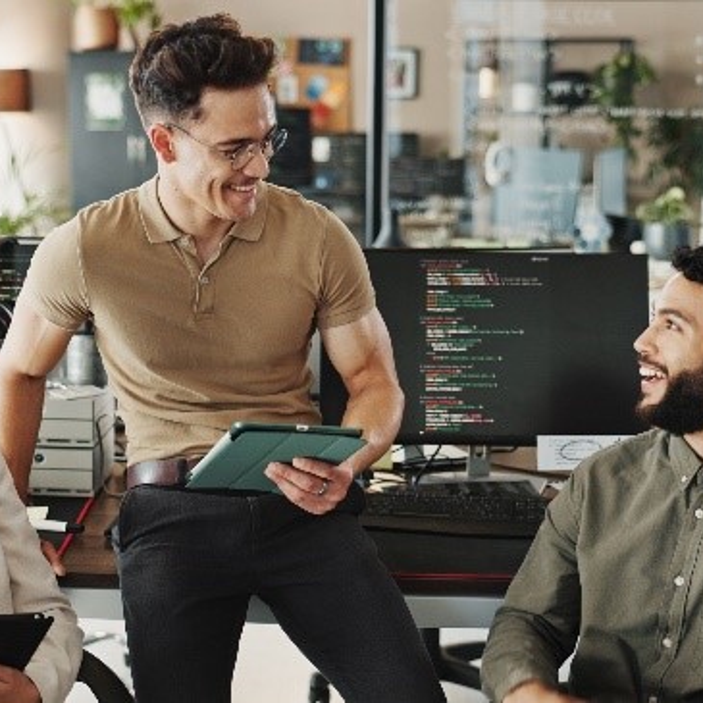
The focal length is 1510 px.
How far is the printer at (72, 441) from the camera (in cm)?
305.9
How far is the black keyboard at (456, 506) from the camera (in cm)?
291.6
